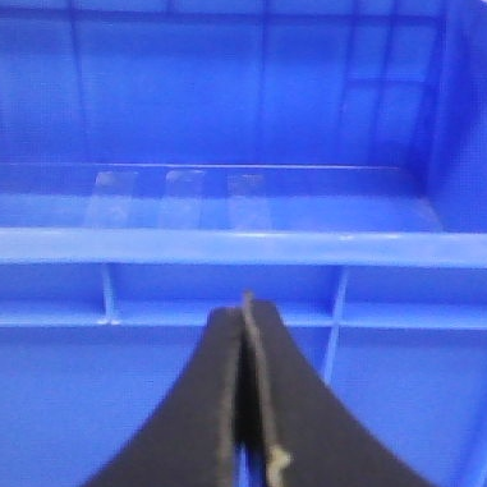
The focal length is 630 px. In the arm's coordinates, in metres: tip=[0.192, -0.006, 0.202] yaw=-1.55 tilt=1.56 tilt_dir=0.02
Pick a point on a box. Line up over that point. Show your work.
Box: at (83, 247)
Where the gripper would land: (245, 421)
Offset right in the image ≈ -0.045 m
Offset up in the image ≈ 0.060 m
Image right, in the arm's axes = (cos(yaw), sin(yaw)) = (cos(-1.55), sin(-1.55)) = (0.021, -1.000)
Image up, in the arm's axes = (-sin(yaw), cos(yaw)) = (1.000, 0.021)
Move = offset right * image right + offset up * image up = -0.045 * (0.021, -1.000) + 0.060 * (1.000, 0.021) = (0.059, 0.046) m
Target = tip + move = (0.192, -0.006) + (0.059, 0.046) = (0.251, 0.040) m
Distance to move = sqrt(0.059^2 + 0.046^2) = 0.075 m
Lined up already (within 0.02 m)? 0.075 >= 0.02, so no
